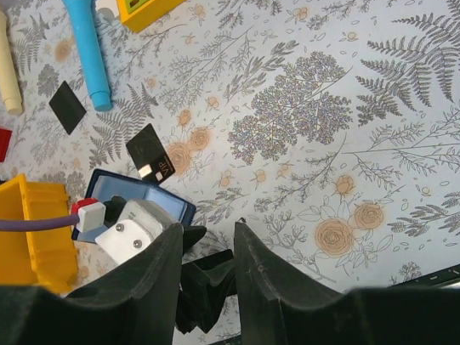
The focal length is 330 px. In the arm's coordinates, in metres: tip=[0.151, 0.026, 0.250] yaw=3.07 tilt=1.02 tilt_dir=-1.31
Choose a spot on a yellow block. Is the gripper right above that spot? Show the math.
Yellow block: at (163, 1)
Where the gripper would land: (312, 220)
Gap right in the picture ≈ -0.185 m
Gap up in the picture ≈ 0.293 m
Picture right, in the arm's axes = (cos(yaw), sin(yaw)) = (cos(3.07), sin(3.07)) = (-0.997, 0.072)
Picture up, in the arm's axes = (-sin(yaw), cos(yaw)) = (-0.072, -0.997)
Move = gap right × picture right + gap up × picture up = -0.185 × (-0.997, 0.072) + 0.293 × (-0.072, -0.997) = (0.163, -0.305) m
Goal = tip + move = (0.151, 0.026) + (0.163, -0.305) = (0.314, -0.279) m
Length of the move = √(0.163² + (-0.305)²) = 0.346 m
Lined up (within 0.02 m)? 0.346 ≥ 0.02, so no
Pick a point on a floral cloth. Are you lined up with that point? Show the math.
Floral cloth: at (313, 107)
Where the gripper would land: (312, 220)
Gap right in the picture ≈ 0.003 m
Gap up in the picture ≈ 0.125 m
Picture right, in the arm's axes = (cos(yaw), sin(yaw)) = (cos(3.07), sin(3.07)) = (-0.997, 0.072)
Picture up, in the arm's axes = (-sin(yaw), cos(yaw)) = (-0.072, -0.997)
Move = gap right × picture right + gap up × picture up = 0.003 × (-0.997, 0.072) + 0.125 × (-0.072, -0.997) = (-0.012, -0.124) m
Goal = tip + move = (0.151, 0.026) + (-0.012, -0.124) = (0.139, -0.098) m
Length of the move = √((-0.012)² + (-0.124)²) = 0.125 m
Lined up (within 0.02 m)? 0.125 ≥ 0.02, so no
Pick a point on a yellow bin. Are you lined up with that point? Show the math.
Yellow bin: at (35, 257)
Where the gripper would land: (312, 220)
Gap right in the picture ≈ -0.355 m
Gap up in the picture ≈ -0.054 m
Picture right, in the arm's axes = (cos(yaw), sin(yaw)) = (cos(3.07), sin(3.07)) = (-0.997, 0.072)
Picture up, in the arm's axes = (-sin(yaw), cos(yaw)) = (-0.072, -0.997)
Move = gap right × picture right + gap up × picture up = -0.355 × (-0.997, 0.072) + (-0.054) × (-0.072, -0.997) = (0.358, 0.028) m
Goal = tip + move = (0.151, 0.026) + (0.358, 0.028) = (0.509, 0.054) m
Length of the move = √(0.358² + 0.028²) = 0.359 m
Lined up (within 0.02 m)? 0.359 ≥ 0.02, so no
